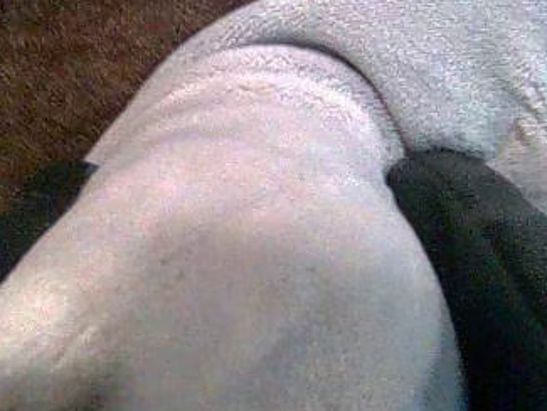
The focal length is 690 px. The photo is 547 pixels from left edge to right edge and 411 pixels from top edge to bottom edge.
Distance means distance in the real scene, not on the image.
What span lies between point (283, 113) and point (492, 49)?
3.3cm

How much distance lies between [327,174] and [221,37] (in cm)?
3.7

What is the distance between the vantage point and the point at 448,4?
0.310 feet

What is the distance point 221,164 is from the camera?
6.5 centimetres

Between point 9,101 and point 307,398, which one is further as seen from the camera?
point 9,101

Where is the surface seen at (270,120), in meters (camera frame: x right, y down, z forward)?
(-0.001, -0.010, 0.080)

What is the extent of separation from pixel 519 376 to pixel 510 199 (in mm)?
20

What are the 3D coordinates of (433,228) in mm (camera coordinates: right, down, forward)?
(19, 2, 84)

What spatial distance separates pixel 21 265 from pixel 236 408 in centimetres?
2.3

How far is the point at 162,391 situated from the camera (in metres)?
0.057

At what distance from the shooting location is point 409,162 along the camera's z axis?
92 mm

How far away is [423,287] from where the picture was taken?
0.070 meters

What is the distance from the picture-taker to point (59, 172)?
0.091 meters

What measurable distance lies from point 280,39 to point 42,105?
0.039 m

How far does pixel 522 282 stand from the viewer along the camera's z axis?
0.223ft

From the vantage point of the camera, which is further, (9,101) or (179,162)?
(9,101)

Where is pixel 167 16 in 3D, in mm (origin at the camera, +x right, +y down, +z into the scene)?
(-16, -28, 98)

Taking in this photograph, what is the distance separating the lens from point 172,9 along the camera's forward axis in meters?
0.097

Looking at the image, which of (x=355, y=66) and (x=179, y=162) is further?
(x=355, y=66)

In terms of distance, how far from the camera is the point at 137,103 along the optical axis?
0.328 feet

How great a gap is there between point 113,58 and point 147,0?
0.43 inches
